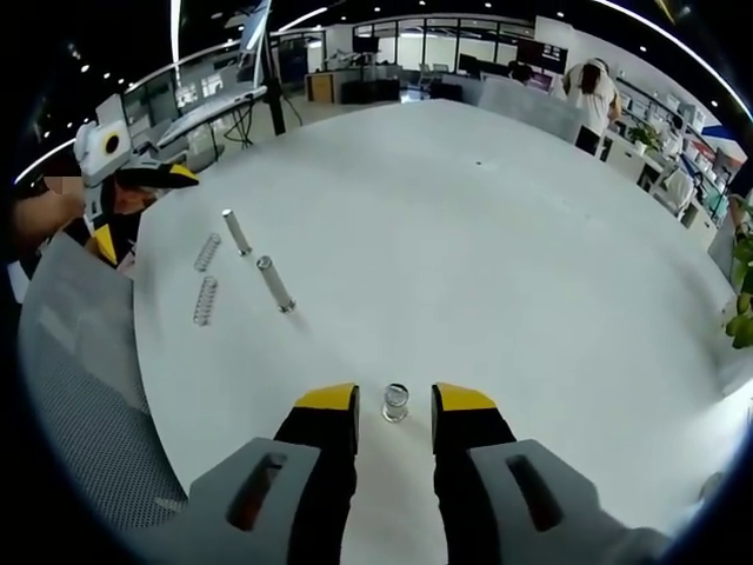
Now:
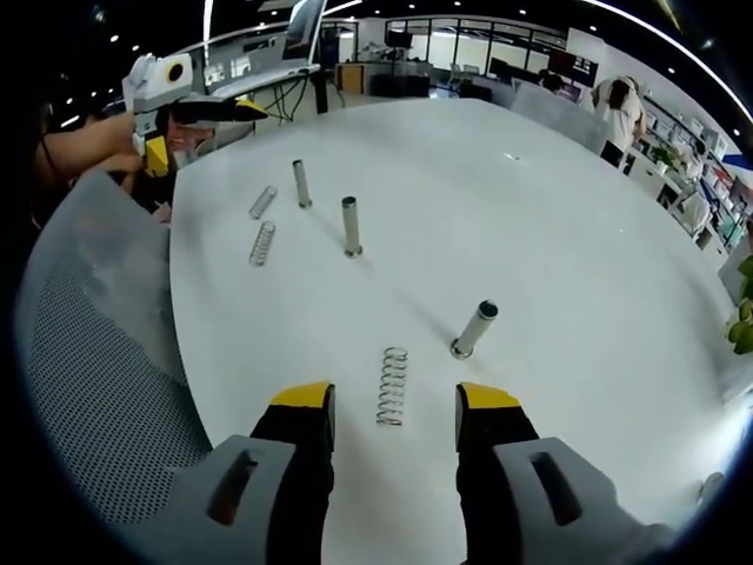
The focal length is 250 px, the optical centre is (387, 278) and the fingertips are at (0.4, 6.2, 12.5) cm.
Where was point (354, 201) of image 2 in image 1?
[271, 264]
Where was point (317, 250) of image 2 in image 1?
[257, 302]
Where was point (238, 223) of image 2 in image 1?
[185, 275]
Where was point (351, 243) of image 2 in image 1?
[281, 300]
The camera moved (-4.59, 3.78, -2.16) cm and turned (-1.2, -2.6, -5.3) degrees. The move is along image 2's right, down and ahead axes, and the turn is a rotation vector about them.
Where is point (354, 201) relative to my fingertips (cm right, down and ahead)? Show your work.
Match in image 1: (271, 264)
Lens distortion: too large to triangulate
Depth by eye ≈ 18.6 cm
Right of the camera ≈ -2.5 cm
Down from the camera ≈ -5.9 cm
From the fingertips = (right, down, depth) - fingertips = (-2.5, -5.9, 18.6) - (0.4, 6.2, 12.5) = (-2.9, -12.1, 6.1) cm
Would closing now pinch that exact spot? no
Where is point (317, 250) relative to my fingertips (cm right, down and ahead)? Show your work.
Match in image 1: (257, 302)
Lens distortion: too large to triangulate
Depth by eye ≈ 23.0 cm
Right of the camera ≈ -6.7 cm
Down from the camera ≈ -2.7 cm
From the fingertips = (right, down, depth) - fingertips = (-6.7, -2.7, 23.0) - (0.4, 6.2, 12.5) = (-7.1, -8.9, 10.5) cm
Would closing now pinch that exact spot? no
